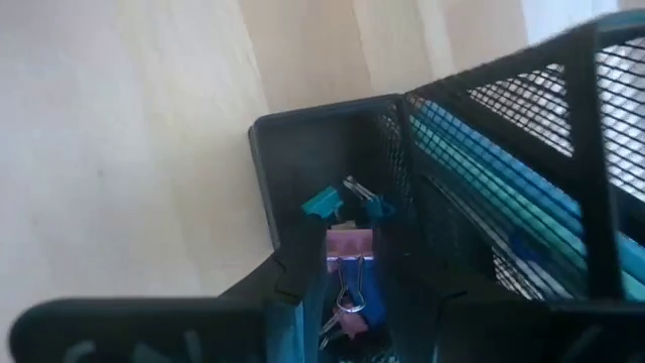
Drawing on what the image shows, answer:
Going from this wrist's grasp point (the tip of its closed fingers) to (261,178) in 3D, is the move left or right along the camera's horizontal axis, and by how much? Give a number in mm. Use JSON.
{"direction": "left", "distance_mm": 37}

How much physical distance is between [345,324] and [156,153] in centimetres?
10.6

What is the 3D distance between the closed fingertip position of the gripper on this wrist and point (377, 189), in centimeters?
4.3

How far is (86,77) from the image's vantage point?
122 mm

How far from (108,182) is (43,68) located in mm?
46

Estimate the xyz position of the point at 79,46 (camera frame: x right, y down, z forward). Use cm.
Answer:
(-9.1, -5.0, 12.1)

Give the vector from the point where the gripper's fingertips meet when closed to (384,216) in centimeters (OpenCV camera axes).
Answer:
(1.6, -0.4, 3.2)

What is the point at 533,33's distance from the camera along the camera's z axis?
0.579ft

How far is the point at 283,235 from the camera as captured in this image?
141 mm

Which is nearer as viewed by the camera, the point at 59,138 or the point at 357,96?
the point at 59,138

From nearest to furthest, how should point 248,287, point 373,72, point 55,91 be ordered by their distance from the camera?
point 248,287 → point 55,91 → point 373,72

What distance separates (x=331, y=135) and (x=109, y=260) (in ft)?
0.33

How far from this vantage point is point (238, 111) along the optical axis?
0.451 feet

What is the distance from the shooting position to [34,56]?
117 mm

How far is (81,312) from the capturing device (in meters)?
0.04

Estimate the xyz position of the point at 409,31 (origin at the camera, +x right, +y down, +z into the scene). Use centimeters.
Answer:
(4.1, -7.2, 15.7)

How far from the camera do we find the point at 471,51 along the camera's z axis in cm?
16.7

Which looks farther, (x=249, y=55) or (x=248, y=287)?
(x=249, y=55)

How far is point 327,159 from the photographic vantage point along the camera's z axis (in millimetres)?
144

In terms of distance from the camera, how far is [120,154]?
126 mm

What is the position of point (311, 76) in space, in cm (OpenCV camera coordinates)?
(-0.5, -4.7, 14.5)

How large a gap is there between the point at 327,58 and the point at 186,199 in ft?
0.28

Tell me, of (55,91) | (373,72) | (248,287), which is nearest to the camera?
(248,287)

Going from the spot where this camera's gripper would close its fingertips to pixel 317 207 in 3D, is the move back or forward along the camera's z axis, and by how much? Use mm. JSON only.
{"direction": "forward", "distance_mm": 29}

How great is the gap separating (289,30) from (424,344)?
129 mm

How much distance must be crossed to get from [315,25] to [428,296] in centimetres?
12.4
